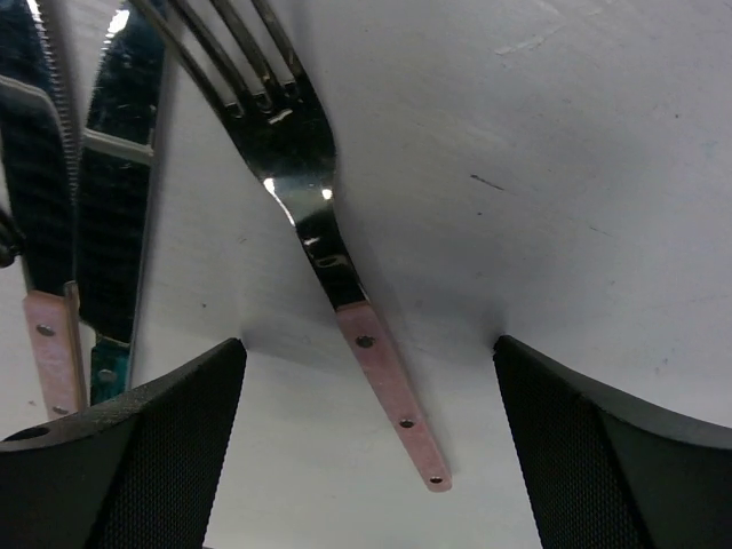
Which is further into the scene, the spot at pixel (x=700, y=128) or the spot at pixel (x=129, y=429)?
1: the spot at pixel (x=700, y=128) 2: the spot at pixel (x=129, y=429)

1: the spot at pixel (x=700, y=128)

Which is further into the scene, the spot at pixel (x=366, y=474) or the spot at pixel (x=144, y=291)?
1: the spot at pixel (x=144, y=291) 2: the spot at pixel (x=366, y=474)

2: the spot at pixel (x=366, y=474)

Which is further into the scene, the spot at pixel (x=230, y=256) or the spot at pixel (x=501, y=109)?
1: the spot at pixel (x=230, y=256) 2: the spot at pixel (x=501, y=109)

1: the spot at pixel (x=230, y=256)

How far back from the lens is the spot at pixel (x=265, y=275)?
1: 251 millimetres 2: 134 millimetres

2: 134 millimetres

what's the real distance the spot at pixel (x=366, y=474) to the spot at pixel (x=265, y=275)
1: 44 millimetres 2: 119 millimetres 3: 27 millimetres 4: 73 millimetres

2: 119 millimetres

